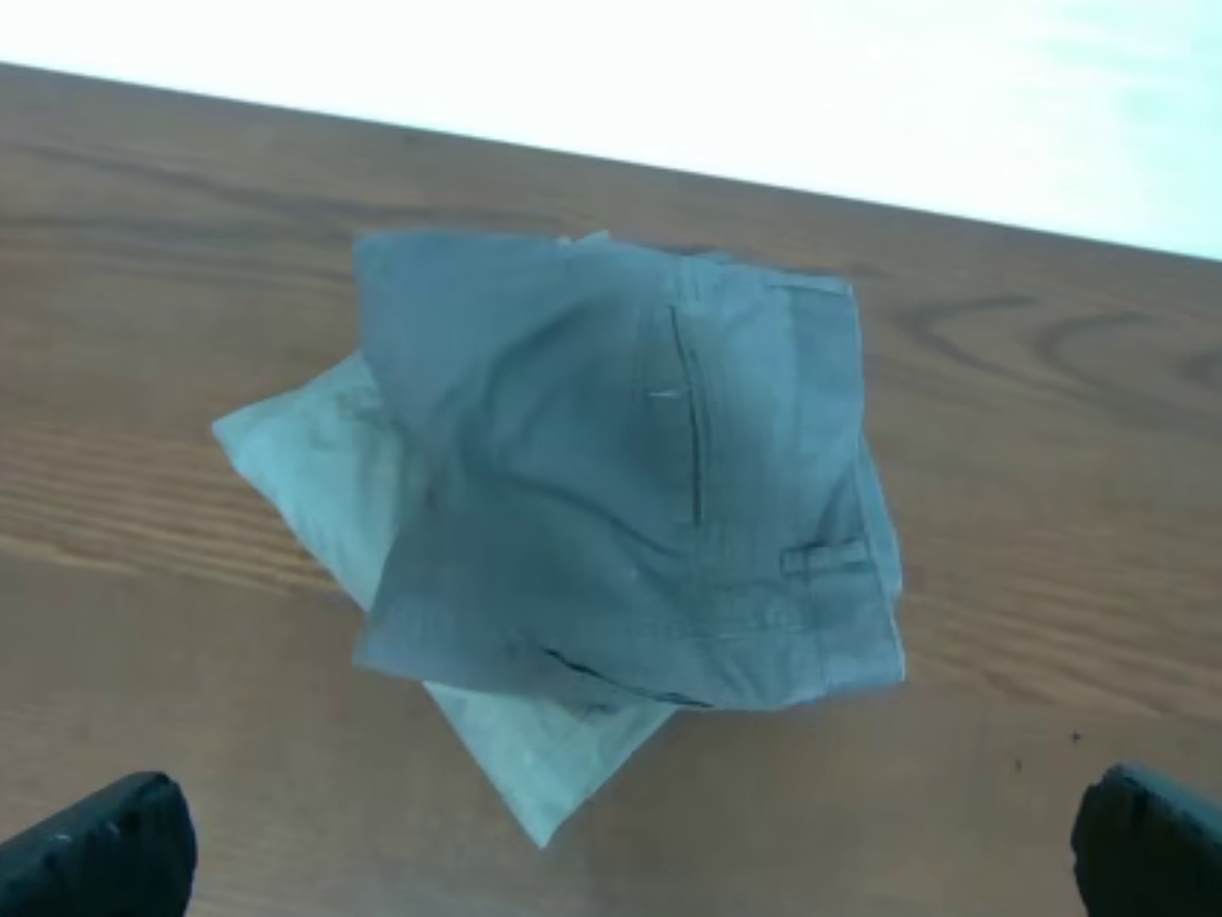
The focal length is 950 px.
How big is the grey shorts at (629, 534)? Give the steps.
Physical size ≈ 23.6 cm
Edges: (629, 245), (629, 697)
Size in pixels = 697 - 245 = 452 px
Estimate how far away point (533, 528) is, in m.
0.411
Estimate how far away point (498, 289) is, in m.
0.465
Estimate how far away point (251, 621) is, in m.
0.496
